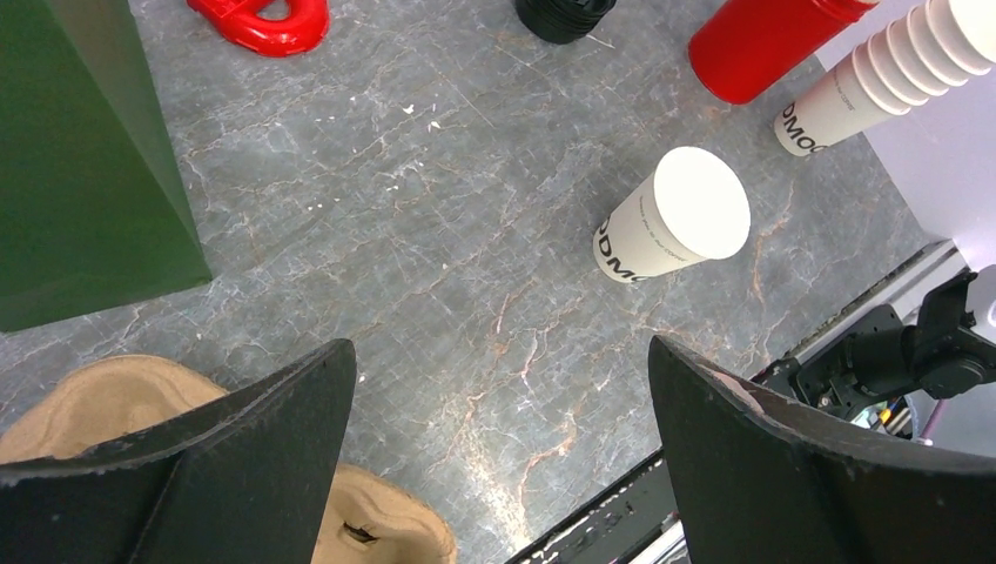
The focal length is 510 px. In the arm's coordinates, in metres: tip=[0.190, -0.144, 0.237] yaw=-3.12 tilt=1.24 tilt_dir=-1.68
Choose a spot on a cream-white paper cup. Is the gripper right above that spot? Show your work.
Cream-white paper cup: at (675, 226)
Going straight down, the gripper lands at: (385, 412)
Offset right in the image: about 0.176 m
Offset up in the image: about 0.123 m
Image right, in the arm's axes = (cos(yaw), sin(yaw)) = (cos(-3.12), sin(-3.12)) = (-1.000, -0.022)
Image up, in the arm's axes = (-sin(yaw), cos(yaw)) = (0.022, -1.000)
Move = offset right * image right + offset up * image up = 0.176 * (-1.000, -0.022) + 0.123 * (0.022, -1.000) = (-0.173, -0.127) m
New position = tip + move = (0.190, -0.144) + (-0.173, -0.127) = (0.017, -0.271) m
Length of the move = sqrt((-0.173)^2 + (-0.127)^2) = 0.215 m
Lined up (within 0.02 m)? 0.215 >= 0.02, so no
